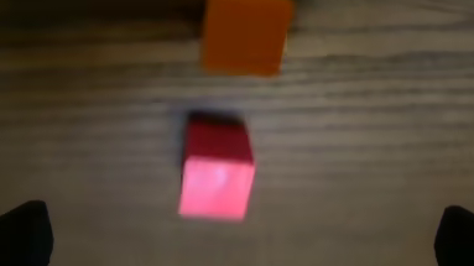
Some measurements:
Tell me the width of the pink cube at (217, 182) in the real world. Roughly is fine. Around 26 millimeters
Can you see whether the pink cube at (217, 182) or the orange cube at (246, 25) is farther from the camera? The pink cube
How much length does the pink cube at (217, 182) have? Roughly is fine. Around 41 millimeters
